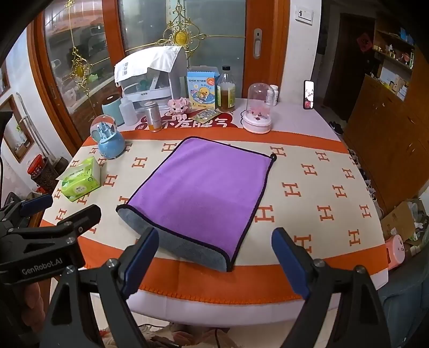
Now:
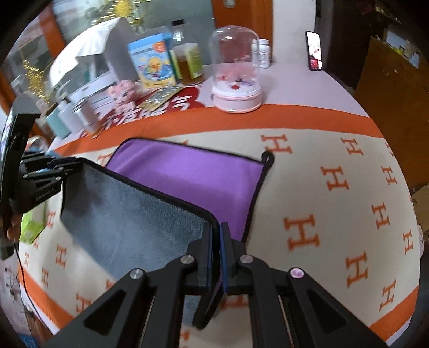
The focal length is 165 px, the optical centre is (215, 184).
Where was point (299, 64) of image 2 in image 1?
[297, 104]
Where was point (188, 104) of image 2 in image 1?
[226, 124]
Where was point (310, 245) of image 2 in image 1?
[296, 195]
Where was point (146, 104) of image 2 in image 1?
[197, 118]
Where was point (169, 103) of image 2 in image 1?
[213, 121]
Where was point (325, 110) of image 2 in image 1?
[308, 136]
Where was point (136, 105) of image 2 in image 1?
[187, 117]
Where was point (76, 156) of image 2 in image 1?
[139, 140]
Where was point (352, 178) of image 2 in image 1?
[320, 171]
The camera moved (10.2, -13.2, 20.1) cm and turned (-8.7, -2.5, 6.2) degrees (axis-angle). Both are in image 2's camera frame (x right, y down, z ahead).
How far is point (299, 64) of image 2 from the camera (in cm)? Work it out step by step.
Match in image 1: (297, 104)
Lens distortion: too large to triangulate
Depth by eye ≈ 44.1 cm
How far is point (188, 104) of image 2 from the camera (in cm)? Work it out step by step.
Match in image 1: (226, 124)
Lens distortion: too large to triangulate
Depth by eye ≈ 34.7 cm
